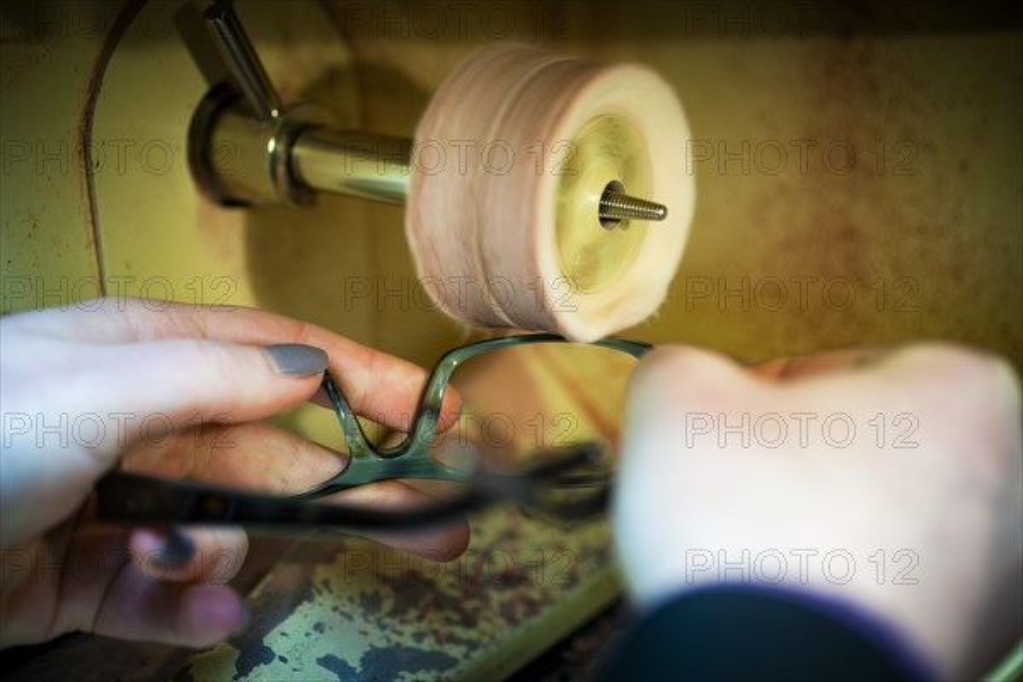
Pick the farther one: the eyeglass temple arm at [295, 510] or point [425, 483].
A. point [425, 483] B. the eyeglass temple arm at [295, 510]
A. point [425, 483]
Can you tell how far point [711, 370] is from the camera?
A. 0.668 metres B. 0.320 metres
B. 0.320 metres
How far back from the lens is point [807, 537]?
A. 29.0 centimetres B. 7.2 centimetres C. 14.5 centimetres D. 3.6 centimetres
A. 29.0 centimetres
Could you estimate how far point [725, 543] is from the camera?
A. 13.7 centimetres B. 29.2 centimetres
B. 29.2 centimetres
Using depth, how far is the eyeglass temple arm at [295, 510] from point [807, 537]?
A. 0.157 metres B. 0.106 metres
B. 0.106 metres
